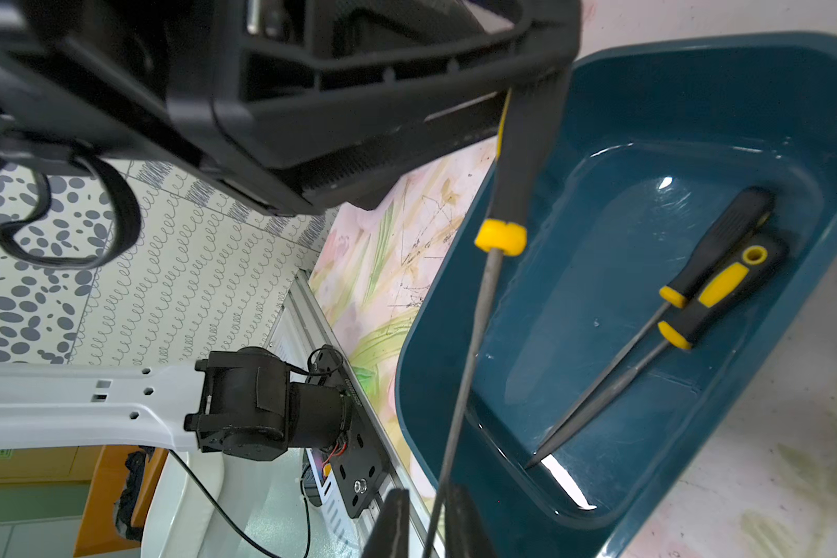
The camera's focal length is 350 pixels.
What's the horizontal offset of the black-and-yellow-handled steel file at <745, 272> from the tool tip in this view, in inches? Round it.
About 6 inches to the right.
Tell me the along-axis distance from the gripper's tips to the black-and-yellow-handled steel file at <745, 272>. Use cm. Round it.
9 centimeters in the pointing direction.
